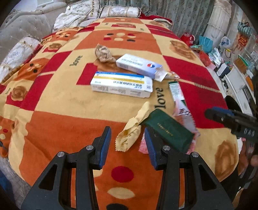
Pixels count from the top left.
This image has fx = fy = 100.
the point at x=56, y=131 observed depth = 149 mm
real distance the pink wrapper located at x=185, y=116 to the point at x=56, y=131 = 227 mm
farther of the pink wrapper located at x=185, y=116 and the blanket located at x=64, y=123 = the blanket
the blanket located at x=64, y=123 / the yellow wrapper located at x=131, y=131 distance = 126 mm
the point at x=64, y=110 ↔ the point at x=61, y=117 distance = 17 mm
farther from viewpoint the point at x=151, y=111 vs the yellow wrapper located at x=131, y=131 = the point at x=151, y=111
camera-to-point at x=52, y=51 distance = 507 mm
